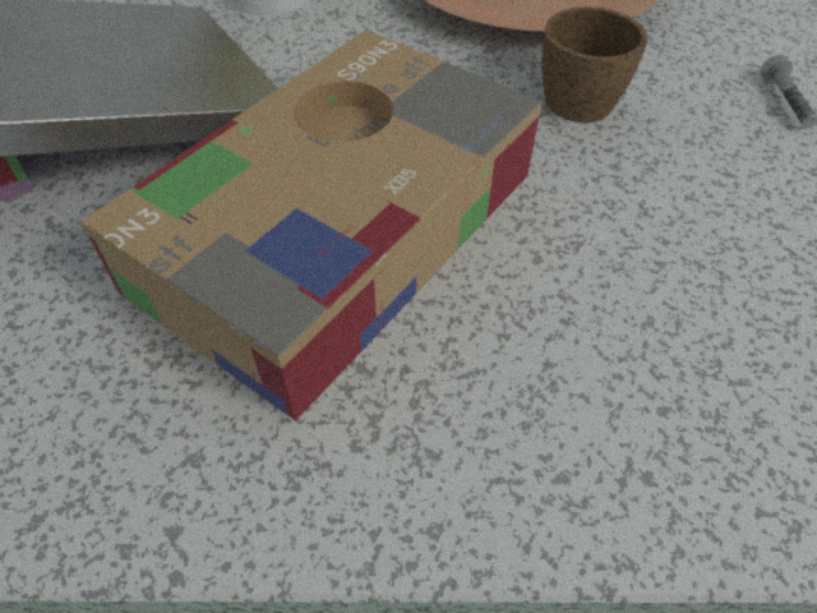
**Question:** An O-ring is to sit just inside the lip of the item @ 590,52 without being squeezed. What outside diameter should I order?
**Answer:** 4.6 cm

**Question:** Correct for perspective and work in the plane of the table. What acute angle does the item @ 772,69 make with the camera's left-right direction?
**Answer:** 89°

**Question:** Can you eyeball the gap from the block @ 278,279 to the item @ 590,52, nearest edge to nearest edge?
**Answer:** 4.6 cm

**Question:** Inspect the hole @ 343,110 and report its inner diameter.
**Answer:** 4.5 cm

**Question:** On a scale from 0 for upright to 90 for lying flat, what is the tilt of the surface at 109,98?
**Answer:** 72°

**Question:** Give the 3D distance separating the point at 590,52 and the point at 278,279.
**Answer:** 24.5 cm

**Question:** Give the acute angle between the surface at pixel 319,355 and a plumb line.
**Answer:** 0°

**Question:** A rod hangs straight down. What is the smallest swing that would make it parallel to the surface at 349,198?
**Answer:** 90°

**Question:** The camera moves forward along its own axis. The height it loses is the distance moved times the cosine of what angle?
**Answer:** 38°

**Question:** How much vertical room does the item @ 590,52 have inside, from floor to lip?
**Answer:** 3.8 cm

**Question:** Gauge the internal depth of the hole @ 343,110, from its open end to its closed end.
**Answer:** 1.3 cm

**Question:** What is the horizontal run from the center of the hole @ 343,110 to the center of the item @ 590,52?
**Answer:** 14.6 cm

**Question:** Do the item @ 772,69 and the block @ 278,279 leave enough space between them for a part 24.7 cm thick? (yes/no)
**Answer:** No

